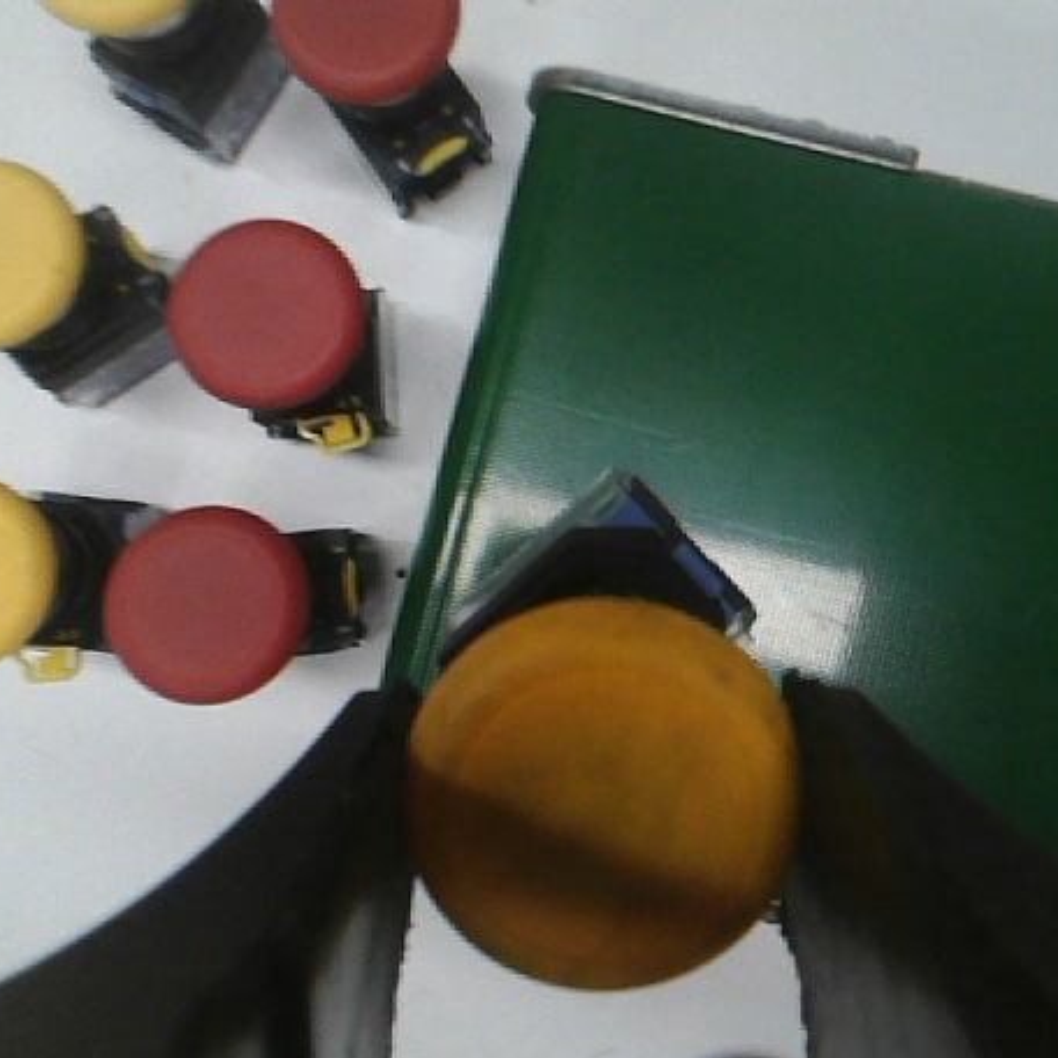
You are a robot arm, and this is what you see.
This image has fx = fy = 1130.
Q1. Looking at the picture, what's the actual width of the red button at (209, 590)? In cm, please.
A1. approximately 3.8 cm

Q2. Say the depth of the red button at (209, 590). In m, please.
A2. approximately 0.218 m

